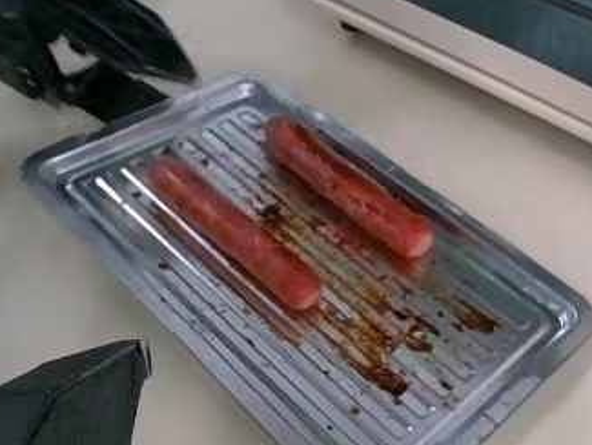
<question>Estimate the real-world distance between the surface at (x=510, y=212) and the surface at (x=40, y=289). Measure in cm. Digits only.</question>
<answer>21.4</answer>
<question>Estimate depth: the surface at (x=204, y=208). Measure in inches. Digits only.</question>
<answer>12.8</answer>
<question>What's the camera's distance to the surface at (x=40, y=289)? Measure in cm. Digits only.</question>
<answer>31.0</answer>
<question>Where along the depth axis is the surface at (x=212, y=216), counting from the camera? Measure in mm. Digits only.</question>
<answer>321</answer>
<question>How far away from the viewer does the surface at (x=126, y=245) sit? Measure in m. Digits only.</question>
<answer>0.317</answer>
